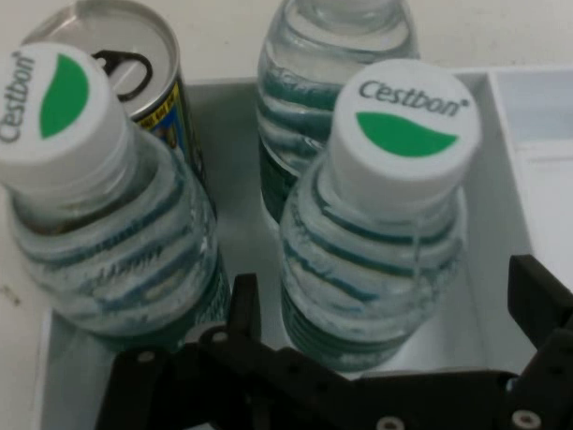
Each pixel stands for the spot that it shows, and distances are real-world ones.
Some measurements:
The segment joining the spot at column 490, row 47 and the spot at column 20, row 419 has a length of 345 millimeters.
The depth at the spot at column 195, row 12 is 388 millimeters.
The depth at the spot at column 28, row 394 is 277 millimeters.
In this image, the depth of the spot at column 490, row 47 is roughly 371 millimeters.
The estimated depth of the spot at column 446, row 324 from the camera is 282 millimeters.
